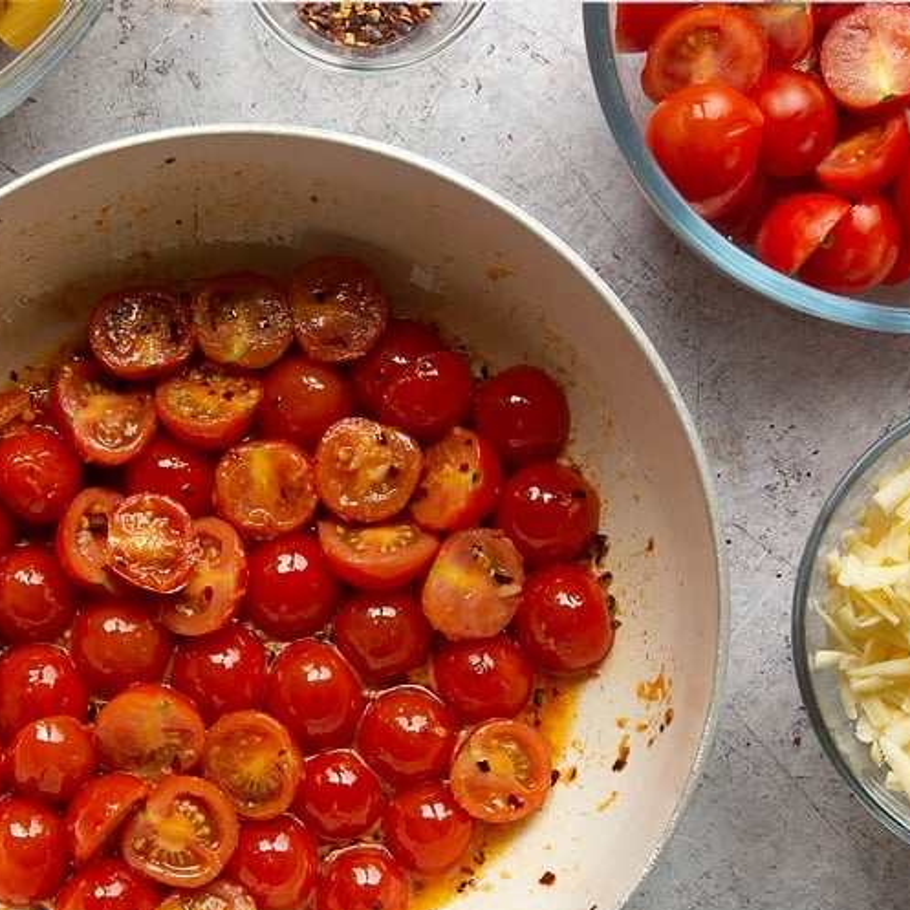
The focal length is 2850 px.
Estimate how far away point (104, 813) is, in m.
0.81
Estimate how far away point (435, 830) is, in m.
0.82
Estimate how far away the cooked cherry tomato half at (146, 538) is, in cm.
81.6
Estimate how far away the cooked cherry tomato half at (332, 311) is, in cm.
82.6
